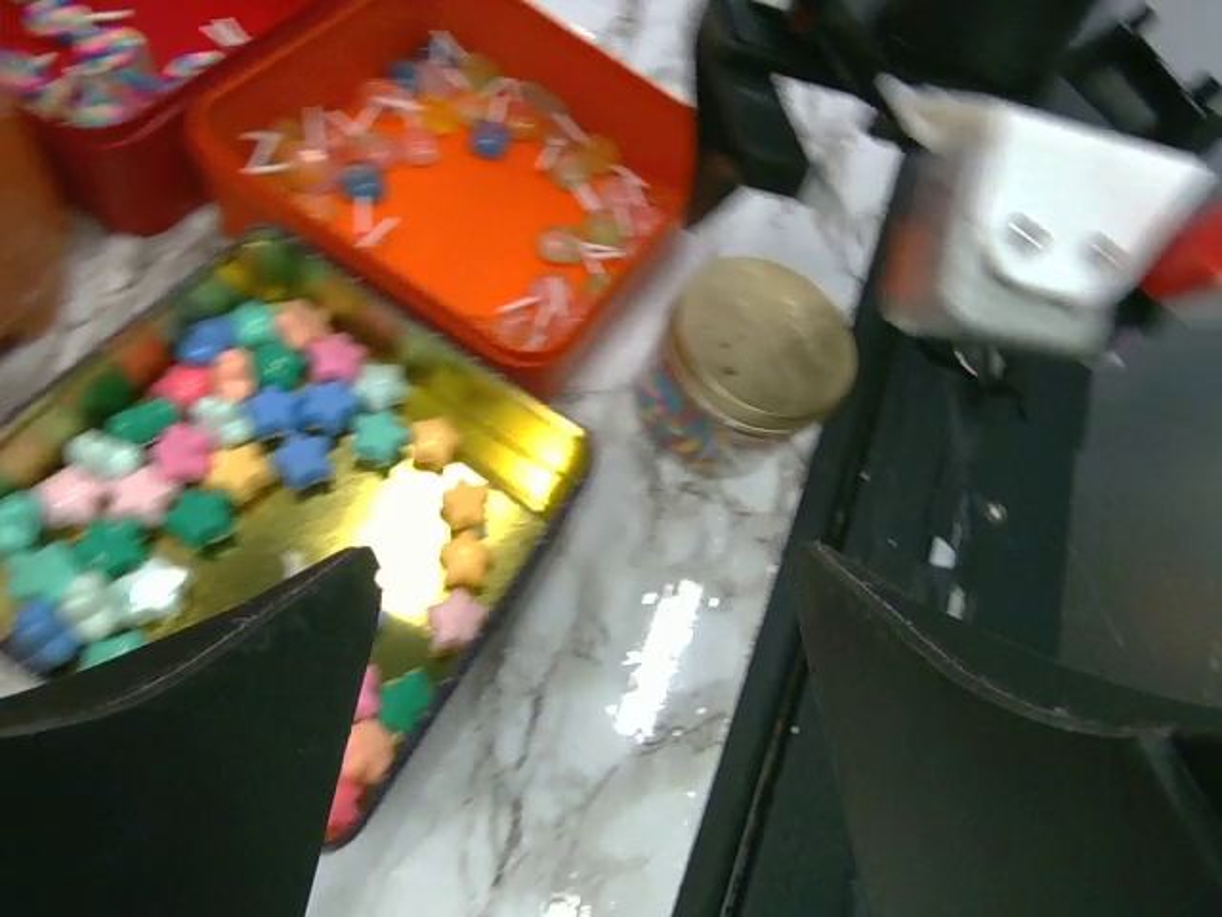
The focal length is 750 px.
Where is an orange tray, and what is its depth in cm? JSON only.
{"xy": [461, 256], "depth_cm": 37.5}
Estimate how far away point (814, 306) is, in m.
0.332
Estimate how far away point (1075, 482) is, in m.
0.422
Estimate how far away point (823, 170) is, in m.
0.479
